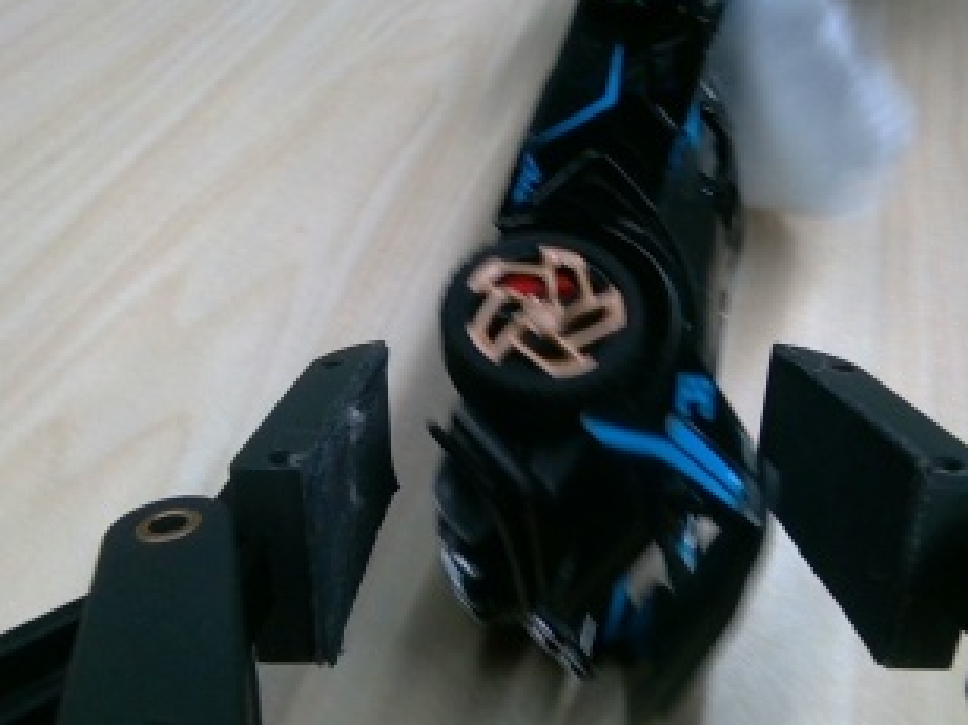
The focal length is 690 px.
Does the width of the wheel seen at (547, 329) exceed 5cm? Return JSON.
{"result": false}
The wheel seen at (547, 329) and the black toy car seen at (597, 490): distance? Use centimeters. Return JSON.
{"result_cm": 2.0}
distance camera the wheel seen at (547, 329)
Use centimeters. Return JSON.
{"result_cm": 8.1}
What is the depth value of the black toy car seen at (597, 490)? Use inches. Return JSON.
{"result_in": 3.1}
